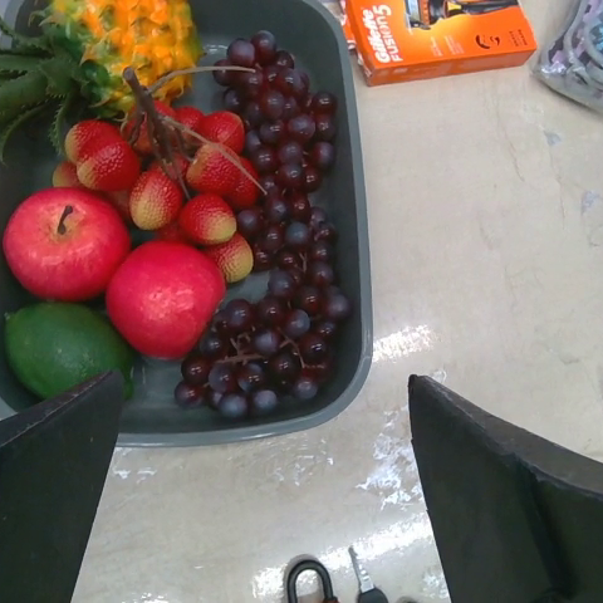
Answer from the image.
Is the fruit tray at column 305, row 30 sitting left or right of the fingertips? right
Give the depth of the fruit tray relative to the camera. (Unit: inches) around 15.9in
